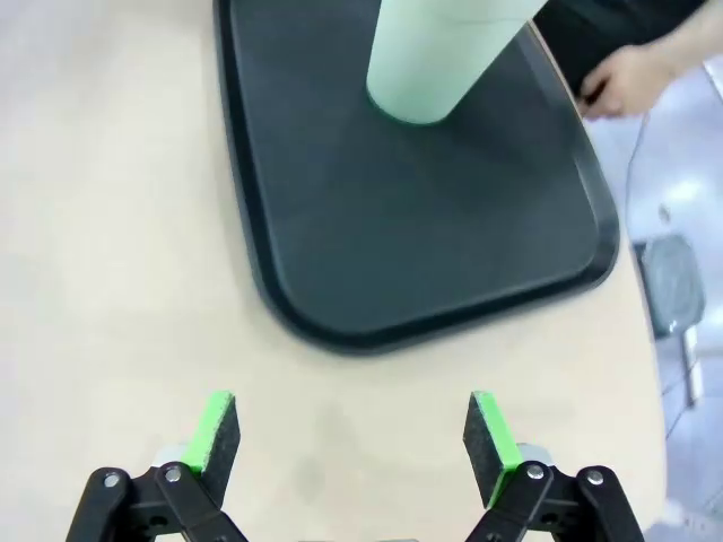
Input: How far off is the spot at x=671, y=370 from whoever took this picture?
A) 127.8 centimetres
B) 84.9 centimetres
C) 56.4 centimetres
Output: A) 127.8 centimetres
Input: Now find how far the spot at x=671, y=370 is from the spot at x=428, y=350.
A) 160.5 centimetres
B) 292.5 centimetres
Output: A) 160.5 centimetres
Input: How far apart, point to point, are the spot at x=50, y=49 and the spot at x=162, y=145?
A) 9.1 centimetres
B) 18.5 centimetres
Output: B) 18.5 centimetres
Input: How far do you reckon the spot at x=399, y=224 is from the spot at x=563, y=200?
A) 25.3 centimetres
B) 13.4 centimetres
Output: B) 13.4 centimetres
Input: Tell me which of the spot at x=563, y=200 and the spot at x=214, y=384 is more distant from the lens.
A) the spot at x=563, y=200
B) the spot at x=214, y=384
Output: A) the spot at x=563, y=200
